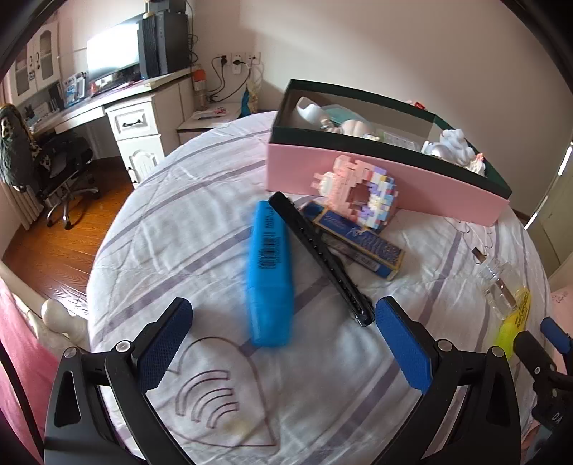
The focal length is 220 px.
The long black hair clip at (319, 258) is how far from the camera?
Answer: Approx. 12.9 centimetres
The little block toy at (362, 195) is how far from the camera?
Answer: Approx. 15.0 centimetres
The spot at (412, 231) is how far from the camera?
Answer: Approx. 16.5 centimetres
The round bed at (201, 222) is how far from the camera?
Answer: Approx. 15.4 centimetres
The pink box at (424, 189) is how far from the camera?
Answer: Approx. 16.5 centimetres
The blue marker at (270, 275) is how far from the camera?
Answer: Approx. 11.4 centimetres
